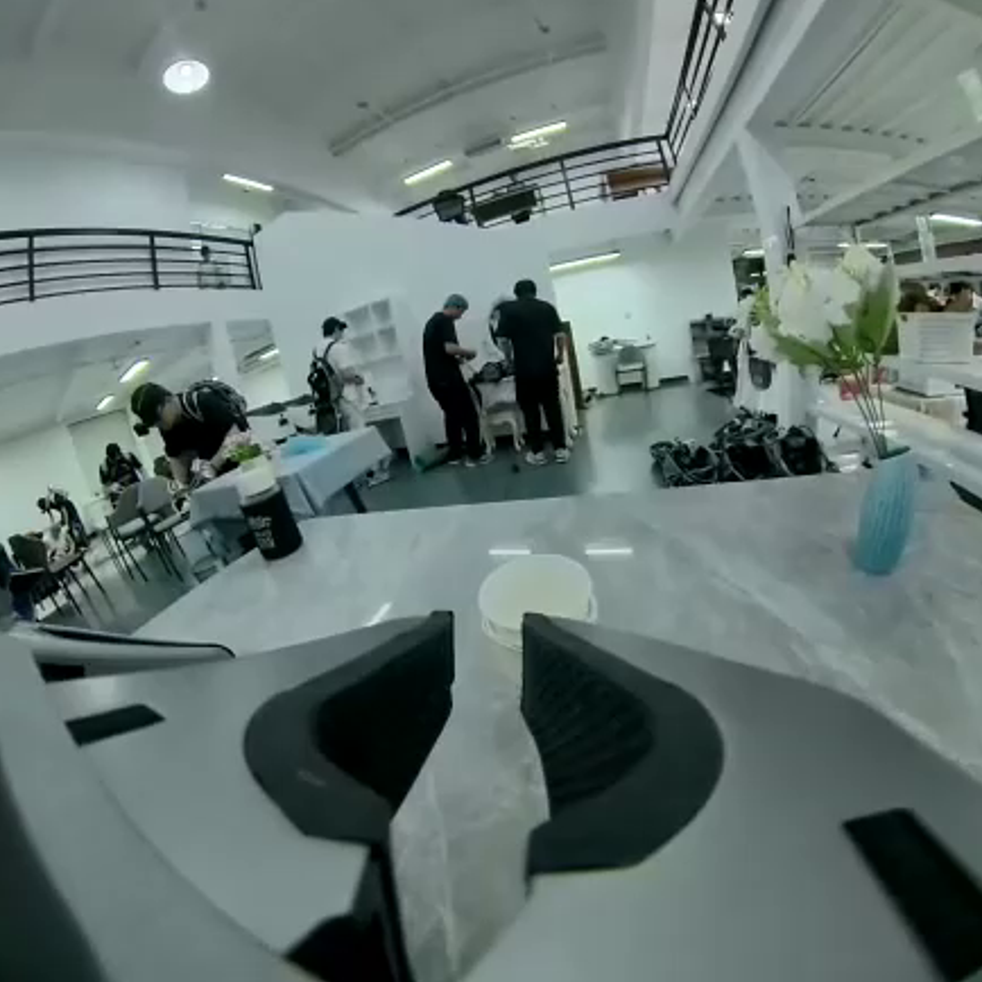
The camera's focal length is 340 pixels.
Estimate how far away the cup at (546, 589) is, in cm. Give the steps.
Actual size ≈ 7.4 cm
Opposite edges: (479, 617), (586, 573)
Size in pixels = √((586 - 479)² + (617 - 573)²) = 116 px
Distance from the camera = focal length · actual size / size in pixels = 340 · 7.4 / 116 = 21.7 cm
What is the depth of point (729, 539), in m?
0.349
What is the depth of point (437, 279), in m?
3.469
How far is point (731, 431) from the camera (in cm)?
223.8
